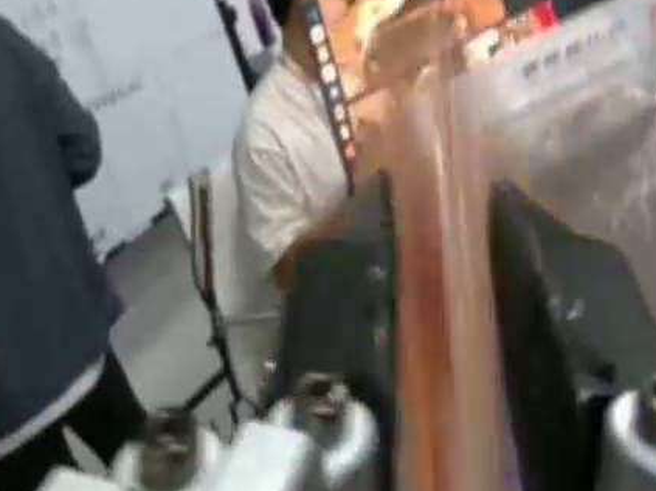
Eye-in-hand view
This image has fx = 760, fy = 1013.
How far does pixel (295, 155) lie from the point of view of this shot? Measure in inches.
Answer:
About 75.0 inches
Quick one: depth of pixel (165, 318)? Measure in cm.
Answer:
About 295.4 centimetres
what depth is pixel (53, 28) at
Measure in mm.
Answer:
About 2719 millimetres
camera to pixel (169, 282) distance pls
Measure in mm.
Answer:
About 2954 millimetres
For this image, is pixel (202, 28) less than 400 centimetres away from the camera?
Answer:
Yes
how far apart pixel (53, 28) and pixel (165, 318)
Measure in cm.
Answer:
About 88.5 centimetres
